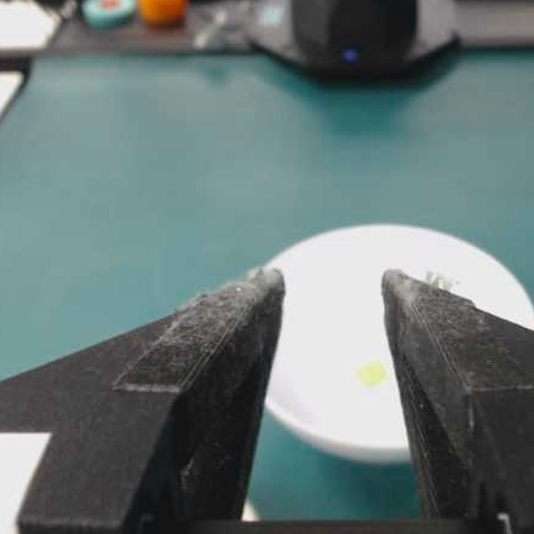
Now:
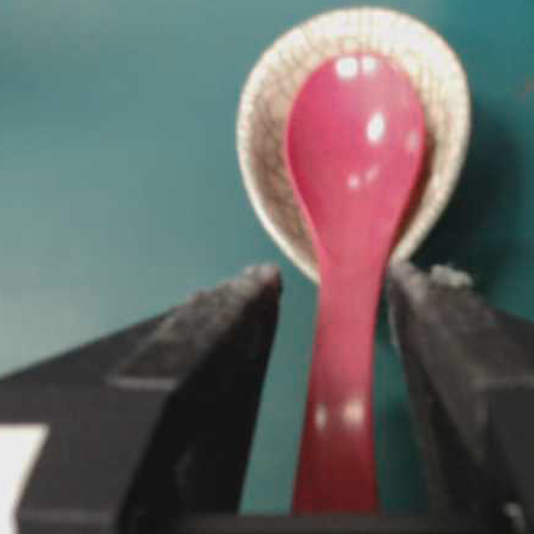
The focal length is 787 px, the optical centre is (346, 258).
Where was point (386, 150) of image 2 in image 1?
out of view
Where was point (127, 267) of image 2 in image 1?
out of view
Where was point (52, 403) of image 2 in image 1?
on the gripper
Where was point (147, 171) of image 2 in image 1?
out of view
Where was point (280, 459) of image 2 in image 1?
out of view
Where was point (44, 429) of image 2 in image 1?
on the gripper
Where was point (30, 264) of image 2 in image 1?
out of view
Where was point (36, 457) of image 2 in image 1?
on the gripper
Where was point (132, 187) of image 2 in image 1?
out of view
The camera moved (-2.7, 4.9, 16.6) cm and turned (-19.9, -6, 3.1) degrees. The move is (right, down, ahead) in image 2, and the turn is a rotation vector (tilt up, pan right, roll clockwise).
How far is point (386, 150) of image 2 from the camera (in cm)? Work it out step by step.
Match in image 1: out of view, so can't triangulate
Estimated depth ≈ 21.2 cm
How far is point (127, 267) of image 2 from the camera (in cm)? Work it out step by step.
Match in image 1: out of view, so can't triangulate
Estimated depth ≈ 23.0 cm
